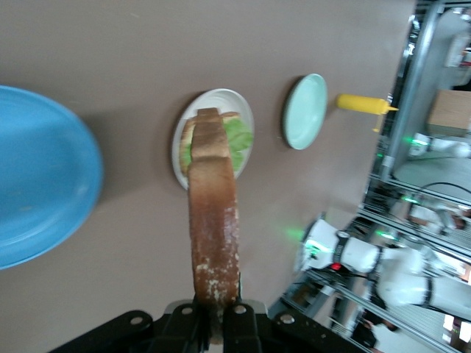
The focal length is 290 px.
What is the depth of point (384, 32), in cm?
111.1
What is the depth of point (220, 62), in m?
0.506
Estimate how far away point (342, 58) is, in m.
0.891
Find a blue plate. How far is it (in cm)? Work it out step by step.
Pixel: (51, 169)
Endpoints: (51, 100), (51, 248)
Size in the image = 248 - 100 = 148 px
True size ≈ 18.3 cm
Distance = focal length · true size / size in the image = 290 · 18.3 / 148 = 35.9 cm
